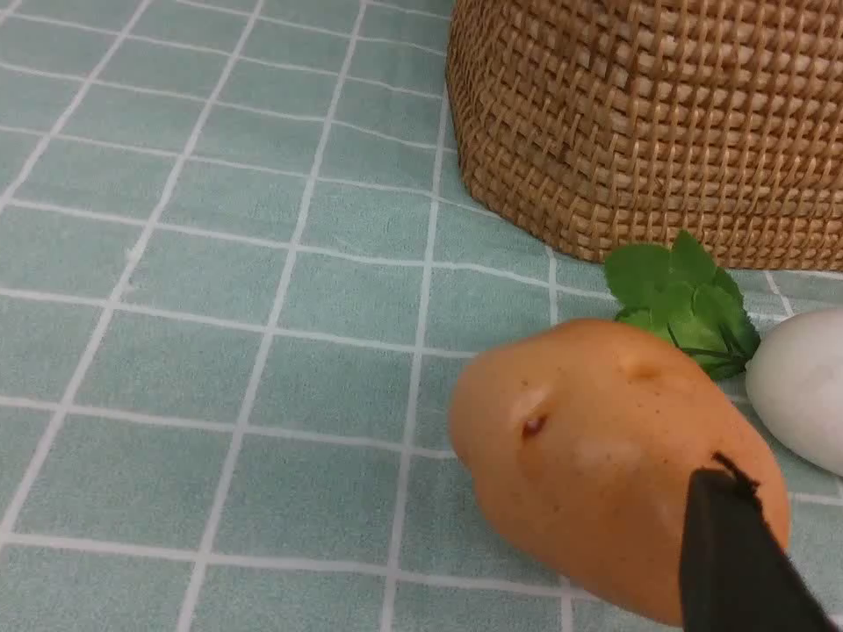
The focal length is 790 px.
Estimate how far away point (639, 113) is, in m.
0.268
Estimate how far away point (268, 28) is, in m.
0.378
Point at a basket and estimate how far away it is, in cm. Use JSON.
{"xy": [825, 132], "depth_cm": 28.7}
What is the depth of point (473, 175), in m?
0.323
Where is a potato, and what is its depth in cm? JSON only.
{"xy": [591, 415], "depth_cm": 18.7}
